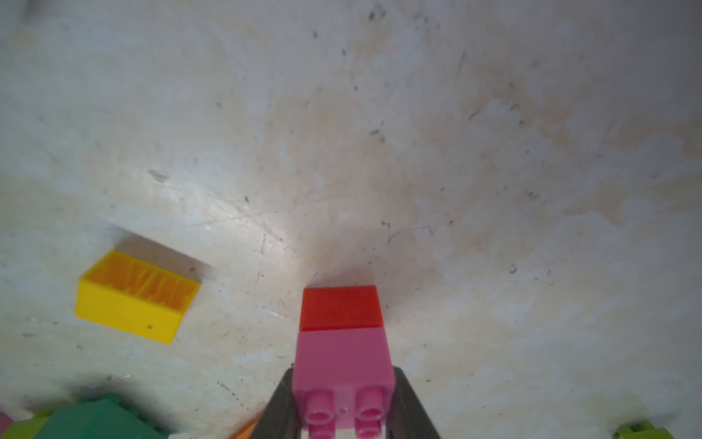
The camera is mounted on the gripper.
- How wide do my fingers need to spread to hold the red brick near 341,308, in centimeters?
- Close to 1.6 cm.
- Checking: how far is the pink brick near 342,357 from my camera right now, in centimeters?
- About 8.1 cm.
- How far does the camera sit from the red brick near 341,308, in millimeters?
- I'd say 96 mm.
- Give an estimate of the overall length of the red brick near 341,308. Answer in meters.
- It's 0.031 m long.
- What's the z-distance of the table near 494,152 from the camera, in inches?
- I'd estimate 3.1 in.
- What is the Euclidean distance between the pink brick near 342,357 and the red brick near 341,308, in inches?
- Around 0.7 in, point to point.
